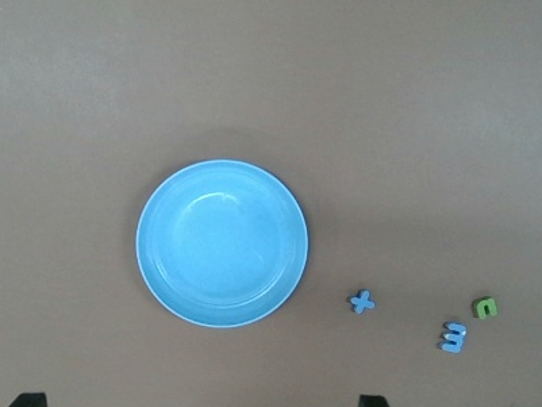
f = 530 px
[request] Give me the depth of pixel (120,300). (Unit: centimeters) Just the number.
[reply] 62.8
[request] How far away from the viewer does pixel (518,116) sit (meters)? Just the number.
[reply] 0.647
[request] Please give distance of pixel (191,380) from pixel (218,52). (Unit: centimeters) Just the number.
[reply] 40.3
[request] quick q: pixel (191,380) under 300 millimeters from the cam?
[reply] no
